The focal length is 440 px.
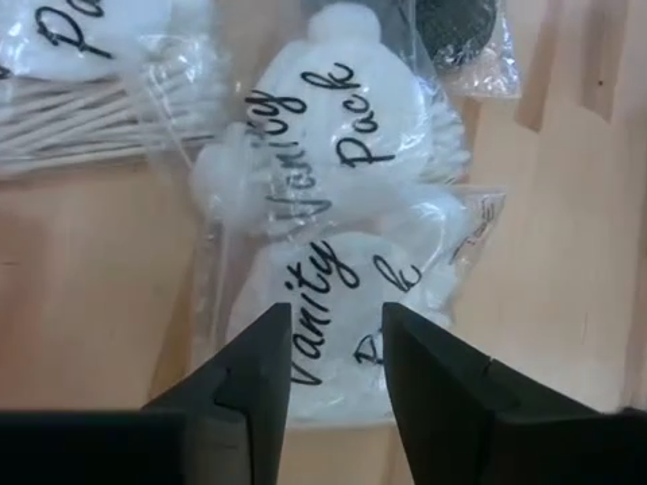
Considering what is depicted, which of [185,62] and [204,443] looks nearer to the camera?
[204,443]

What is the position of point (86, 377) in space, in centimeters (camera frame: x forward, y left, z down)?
(12.8, 7.2, 4.1)

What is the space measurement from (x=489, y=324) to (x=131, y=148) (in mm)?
156

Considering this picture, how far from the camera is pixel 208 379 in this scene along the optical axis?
65 millimetres

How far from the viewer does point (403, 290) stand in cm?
12.9

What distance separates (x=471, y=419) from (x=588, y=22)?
0.814 ft

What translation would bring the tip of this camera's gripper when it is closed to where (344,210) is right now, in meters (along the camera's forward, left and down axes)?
(0.031, -0.002, -0.030)

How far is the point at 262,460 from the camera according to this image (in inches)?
2.52

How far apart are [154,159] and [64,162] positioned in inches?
1.03

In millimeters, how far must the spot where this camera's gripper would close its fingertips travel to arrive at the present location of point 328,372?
24

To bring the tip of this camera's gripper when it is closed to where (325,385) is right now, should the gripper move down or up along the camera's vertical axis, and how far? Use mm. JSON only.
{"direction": "down", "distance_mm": 22}

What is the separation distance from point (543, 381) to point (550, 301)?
36mm

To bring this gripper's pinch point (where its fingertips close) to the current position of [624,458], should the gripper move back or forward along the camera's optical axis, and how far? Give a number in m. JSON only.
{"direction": "back", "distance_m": 0.071}

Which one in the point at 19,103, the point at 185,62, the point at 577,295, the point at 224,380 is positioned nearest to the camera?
the point at 224,380

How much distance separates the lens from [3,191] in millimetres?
124

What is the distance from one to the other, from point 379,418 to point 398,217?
0.065 metres

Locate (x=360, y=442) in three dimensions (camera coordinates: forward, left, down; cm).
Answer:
(16.1, -1.3, 7.4)

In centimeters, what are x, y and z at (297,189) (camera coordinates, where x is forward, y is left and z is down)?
(13.6, 0.8, -1.6)

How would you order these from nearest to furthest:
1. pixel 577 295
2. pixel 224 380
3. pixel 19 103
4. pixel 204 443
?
pixel 204 443 < pixel 224 380 < pixel 19 103 < pixel 577 295

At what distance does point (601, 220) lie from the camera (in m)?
0.223

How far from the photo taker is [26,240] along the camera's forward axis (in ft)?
0.412

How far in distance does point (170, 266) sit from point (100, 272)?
21mm

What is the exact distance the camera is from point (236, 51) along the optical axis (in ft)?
0.512

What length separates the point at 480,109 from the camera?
19.9 cm

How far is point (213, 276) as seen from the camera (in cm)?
14.6

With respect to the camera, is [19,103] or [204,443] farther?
[19,103]

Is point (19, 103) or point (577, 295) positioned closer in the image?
point (19, 103)
